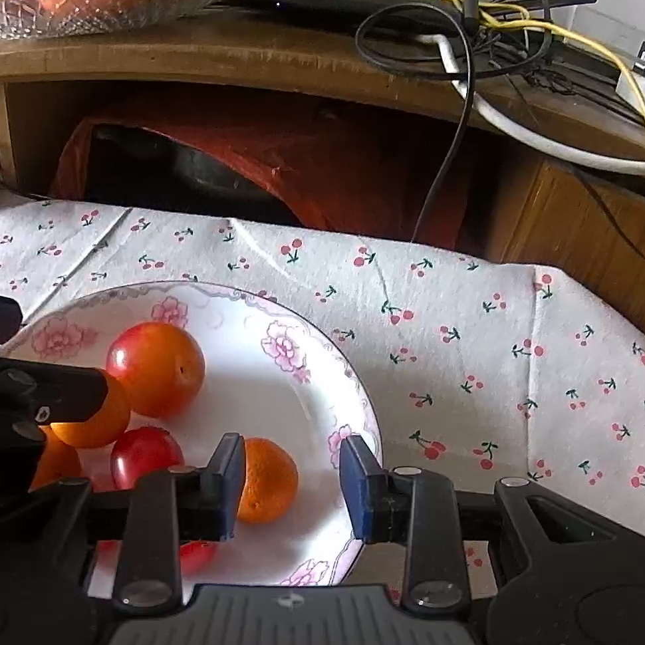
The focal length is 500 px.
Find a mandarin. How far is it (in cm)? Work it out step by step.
Position in the image: (270, 489)
Opposite edges: (265, 522), (273, 441)
Span in the image = √((273 − 265)² + (522 − 441)²) = 81 px
Actual span ≈ 3.0 cm
Depth = focal length × actual span / span in the image = 500 × 3.0 / 81 = 18.5 cm
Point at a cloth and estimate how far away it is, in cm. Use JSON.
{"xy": [491, 372], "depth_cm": 25.2}
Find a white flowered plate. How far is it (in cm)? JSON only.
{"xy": [277, 381], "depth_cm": 22.7}
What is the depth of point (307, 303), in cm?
28.8
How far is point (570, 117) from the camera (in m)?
0.226
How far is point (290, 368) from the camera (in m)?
0.227
